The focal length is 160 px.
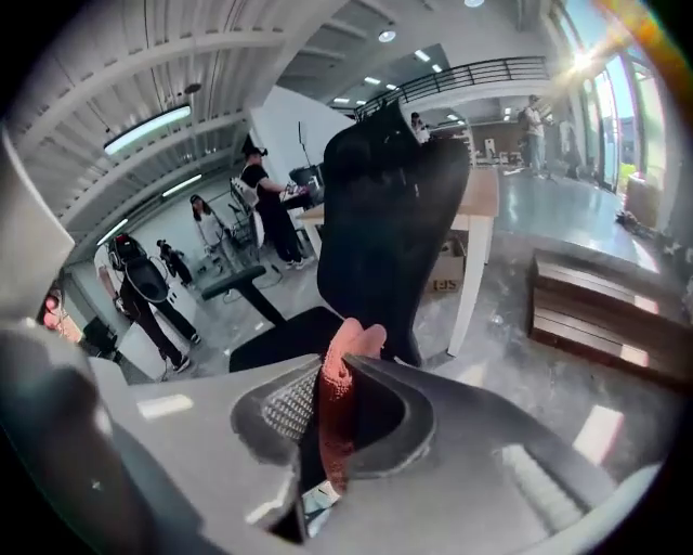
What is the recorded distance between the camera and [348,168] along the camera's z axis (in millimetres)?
462

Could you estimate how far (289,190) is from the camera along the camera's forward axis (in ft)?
6.094

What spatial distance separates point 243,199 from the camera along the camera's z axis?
1.650m

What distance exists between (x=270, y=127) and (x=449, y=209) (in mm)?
3676

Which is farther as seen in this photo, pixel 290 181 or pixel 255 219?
pixel 290 181

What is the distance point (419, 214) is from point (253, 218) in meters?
1.930

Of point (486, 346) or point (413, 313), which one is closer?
point (413, 313)

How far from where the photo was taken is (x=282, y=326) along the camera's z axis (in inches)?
25.69

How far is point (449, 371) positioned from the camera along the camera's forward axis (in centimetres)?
69.6

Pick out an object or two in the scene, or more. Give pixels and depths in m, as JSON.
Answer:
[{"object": "chair", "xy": [389, 217], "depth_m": 0.386}, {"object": "cloth", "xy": [337, 397], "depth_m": 0.087}]

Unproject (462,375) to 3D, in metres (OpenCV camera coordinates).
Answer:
(0.612, 0.521, 0.652)

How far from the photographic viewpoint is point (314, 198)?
1759mm

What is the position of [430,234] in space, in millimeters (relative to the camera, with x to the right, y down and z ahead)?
(178, -80, 308)

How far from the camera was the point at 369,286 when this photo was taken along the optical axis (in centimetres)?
47.5

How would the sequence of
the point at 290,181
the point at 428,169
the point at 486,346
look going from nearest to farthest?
the point at 428,169, the point at 486,346, the point at 290,181

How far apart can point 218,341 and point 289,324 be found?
145.1 centimetres

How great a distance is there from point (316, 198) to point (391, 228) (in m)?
1.631

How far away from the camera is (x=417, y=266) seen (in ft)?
1.109
